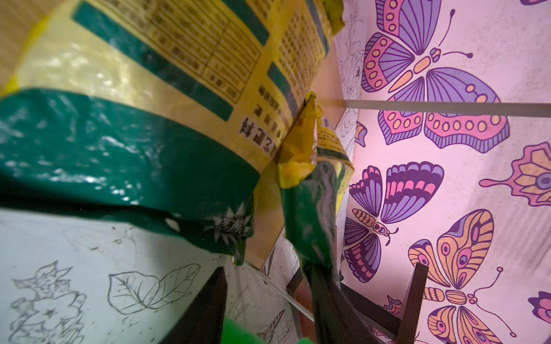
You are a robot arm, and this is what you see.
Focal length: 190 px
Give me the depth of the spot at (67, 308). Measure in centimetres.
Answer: 10.7 centimetres
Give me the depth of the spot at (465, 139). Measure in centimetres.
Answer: 32.2 centimetres
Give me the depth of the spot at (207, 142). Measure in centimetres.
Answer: 7.1 centimetres
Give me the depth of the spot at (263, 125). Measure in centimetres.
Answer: 8.4 centimetres
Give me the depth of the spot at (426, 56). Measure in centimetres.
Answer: 31.9 centimetres
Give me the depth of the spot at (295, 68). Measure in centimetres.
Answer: 9.1 centimetres
